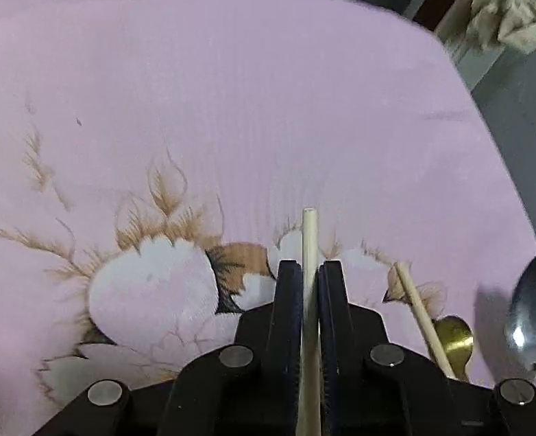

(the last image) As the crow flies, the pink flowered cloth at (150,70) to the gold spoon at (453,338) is 212 millimetres.
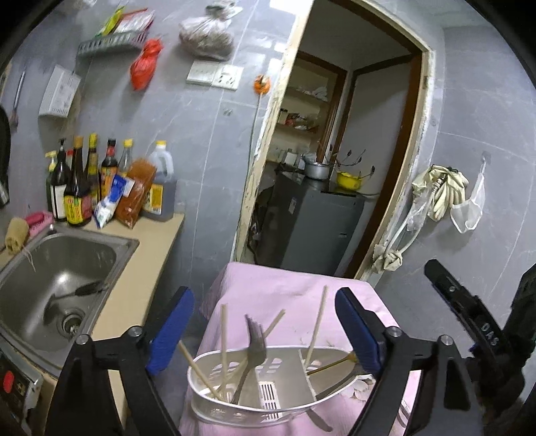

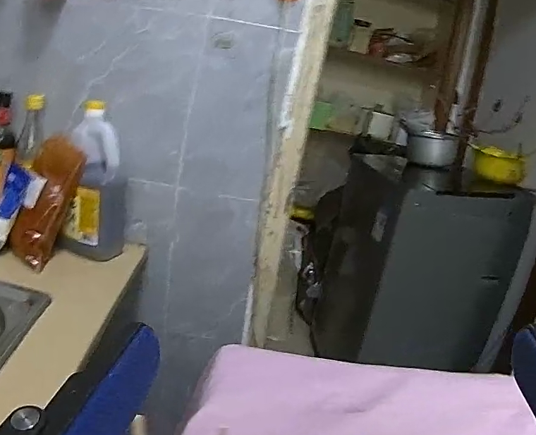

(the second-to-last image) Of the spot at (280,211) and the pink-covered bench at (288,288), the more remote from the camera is the spot at (280,211).
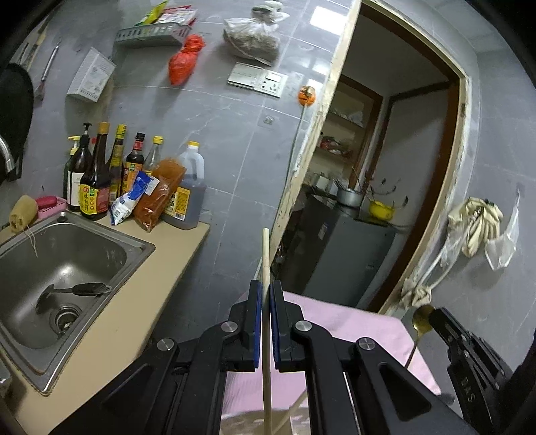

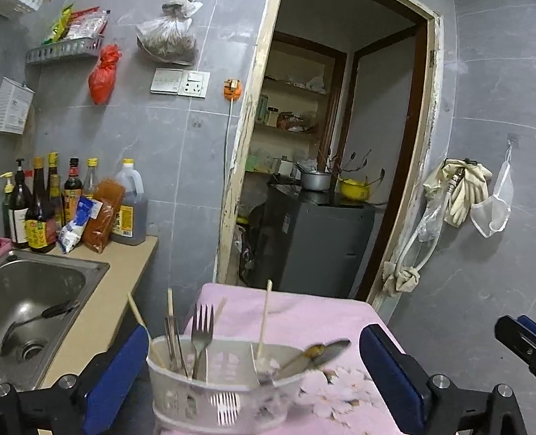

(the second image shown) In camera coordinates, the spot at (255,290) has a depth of 450 millimetres.
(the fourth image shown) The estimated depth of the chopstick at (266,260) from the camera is 138 millimetres.
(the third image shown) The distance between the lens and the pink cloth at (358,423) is 434 millimetres.
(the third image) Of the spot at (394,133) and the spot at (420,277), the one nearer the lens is the spot at (420,277).
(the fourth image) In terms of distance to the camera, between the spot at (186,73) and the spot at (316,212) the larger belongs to the spot at (316,212).
